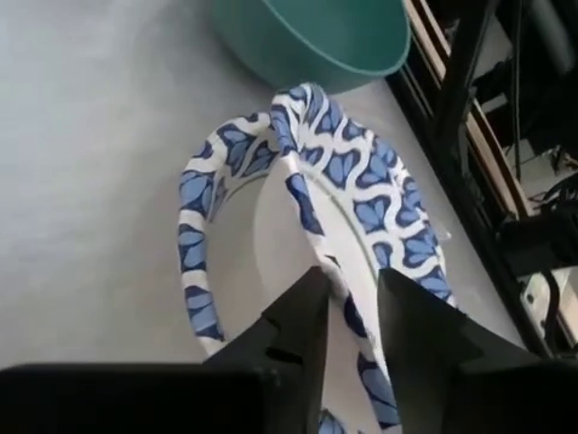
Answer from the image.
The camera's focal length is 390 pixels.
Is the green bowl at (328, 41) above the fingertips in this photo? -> Yes.
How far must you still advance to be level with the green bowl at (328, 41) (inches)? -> 9 in.
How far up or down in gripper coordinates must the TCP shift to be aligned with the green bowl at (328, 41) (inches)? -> Up: 3 in.
